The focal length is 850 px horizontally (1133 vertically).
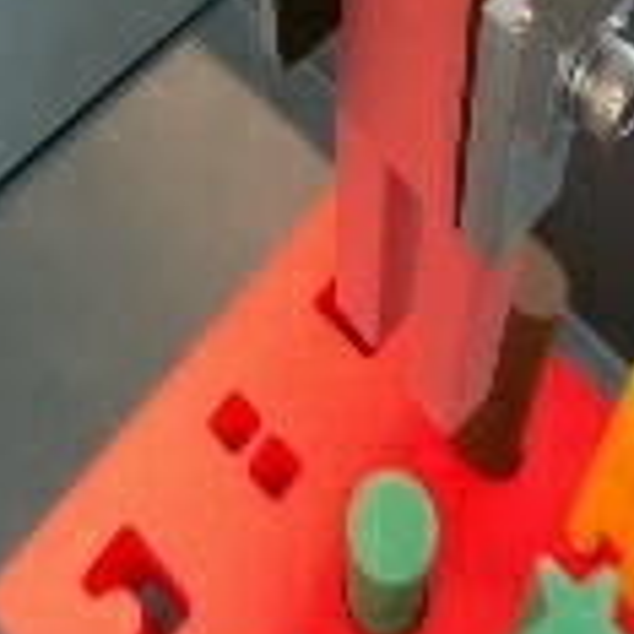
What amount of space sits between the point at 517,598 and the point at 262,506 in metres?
0.111

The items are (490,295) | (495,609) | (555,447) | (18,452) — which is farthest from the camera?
(18,452)

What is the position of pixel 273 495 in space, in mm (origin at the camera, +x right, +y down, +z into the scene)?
(-20, 62, 400)

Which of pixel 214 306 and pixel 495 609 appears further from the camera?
pixel 214 306

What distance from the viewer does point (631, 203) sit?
1.352 ft

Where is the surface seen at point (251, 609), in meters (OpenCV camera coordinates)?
(-0.026, 0.089, 0.350)

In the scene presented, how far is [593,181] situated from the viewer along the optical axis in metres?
0.424

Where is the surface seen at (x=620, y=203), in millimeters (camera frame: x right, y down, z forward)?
(153, -43, 417)

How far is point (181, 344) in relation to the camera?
458 millimetres

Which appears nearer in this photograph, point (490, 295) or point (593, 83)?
point (593, 83)

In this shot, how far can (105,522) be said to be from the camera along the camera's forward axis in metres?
0.366

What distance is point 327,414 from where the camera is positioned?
1.259ft

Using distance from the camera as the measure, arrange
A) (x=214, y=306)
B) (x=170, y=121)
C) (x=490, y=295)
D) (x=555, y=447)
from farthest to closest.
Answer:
1. (x=170, y=121)
2. (x=214, y=306)
3. (x=555, y=447)
4. (x=490, y=295)

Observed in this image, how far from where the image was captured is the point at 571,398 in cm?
38.5

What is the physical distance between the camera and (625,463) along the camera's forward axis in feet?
0.985

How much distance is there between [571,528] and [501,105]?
0.890ft

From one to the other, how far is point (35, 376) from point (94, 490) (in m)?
0.100

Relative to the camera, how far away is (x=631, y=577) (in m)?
0.336

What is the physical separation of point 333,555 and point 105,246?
206mm

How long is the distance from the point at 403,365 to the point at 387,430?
26 mm

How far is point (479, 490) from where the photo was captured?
369mm

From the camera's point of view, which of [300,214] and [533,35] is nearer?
[533,35]

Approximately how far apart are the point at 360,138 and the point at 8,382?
1.087ft
